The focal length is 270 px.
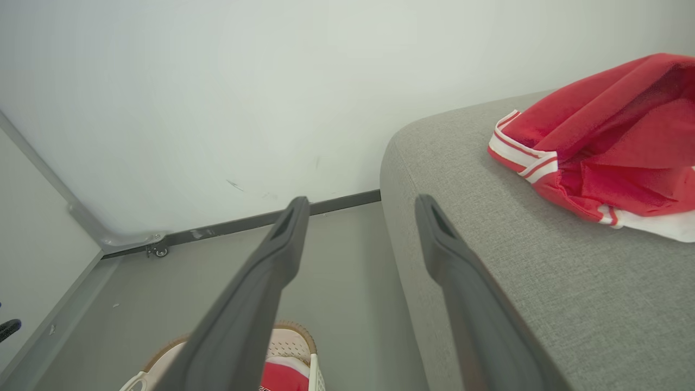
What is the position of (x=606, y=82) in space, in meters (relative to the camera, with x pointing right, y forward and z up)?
(0.209, 0.206, 0.090)

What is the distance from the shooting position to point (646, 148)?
0.18 m

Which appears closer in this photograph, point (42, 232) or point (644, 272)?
point (644, 272)

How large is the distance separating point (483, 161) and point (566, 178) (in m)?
0.10

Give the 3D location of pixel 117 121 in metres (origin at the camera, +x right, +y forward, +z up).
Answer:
(-0.589, 0.679, 0.189)

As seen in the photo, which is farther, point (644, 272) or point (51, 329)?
point (51, 329)

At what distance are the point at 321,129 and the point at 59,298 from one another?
32.98 inches

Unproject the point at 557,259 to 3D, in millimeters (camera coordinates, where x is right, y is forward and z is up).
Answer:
(172, 214, -52)

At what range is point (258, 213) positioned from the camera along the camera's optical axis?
2.917 ft

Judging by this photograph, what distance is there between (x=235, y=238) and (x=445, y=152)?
73.6cm

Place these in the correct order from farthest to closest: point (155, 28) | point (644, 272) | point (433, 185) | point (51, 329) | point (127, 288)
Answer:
point (127, 288)
point (51, 329)
point (155, 28)
point (433, 185)
point (644, 272)

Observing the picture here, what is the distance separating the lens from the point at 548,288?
0.20 metres

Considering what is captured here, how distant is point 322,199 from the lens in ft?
2.87

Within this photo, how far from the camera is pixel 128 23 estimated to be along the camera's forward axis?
56.1 cm

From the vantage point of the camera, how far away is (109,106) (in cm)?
65.6

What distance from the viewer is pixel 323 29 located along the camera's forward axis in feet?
1.96

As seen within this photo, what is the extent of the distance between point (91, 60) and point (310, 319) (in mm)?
779

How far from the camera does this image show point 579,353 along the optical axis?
0.561 ft

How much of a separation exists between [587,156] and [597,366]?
170 millimetres

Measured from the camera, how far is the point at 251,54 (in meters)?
0.62

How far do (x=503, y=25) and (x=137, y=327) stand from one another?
1172 millimetres

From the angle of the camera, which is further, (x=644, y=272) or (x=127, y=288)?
(x=127, y=288)

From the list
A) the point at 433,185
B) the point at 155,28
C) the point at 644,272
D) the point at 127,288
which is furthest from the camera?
the point at 127,288
